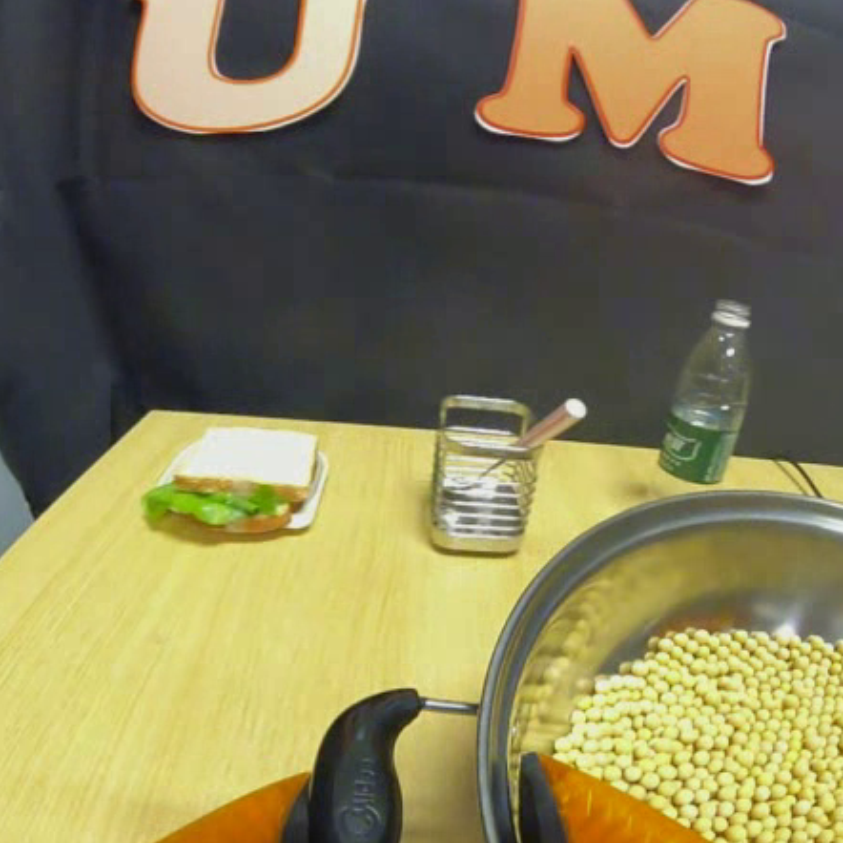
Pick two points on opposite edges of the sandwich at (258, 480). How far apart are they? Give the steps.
Actual span ≈ 10.9 cm
Edges: (172, 476), (311, 484)
Apparent span = √((311 - 172)² + (484 - 476)²) = 139 px
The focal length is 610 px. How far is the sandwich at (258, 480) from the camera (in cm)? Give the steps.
Distance = focal length · actual span / apparent span = 610 · 10.9 / 139 = 47.8 cm
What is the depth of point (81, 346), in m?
0.748
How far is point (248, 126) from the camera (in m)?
0.595
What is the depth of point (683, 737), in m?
0.195
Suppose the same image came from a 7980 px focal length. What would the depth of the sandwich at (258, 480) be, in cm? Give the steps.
Distance = focal length · actual span / apparent span = 7980 · 10.9 / 139 = 625.8 cm
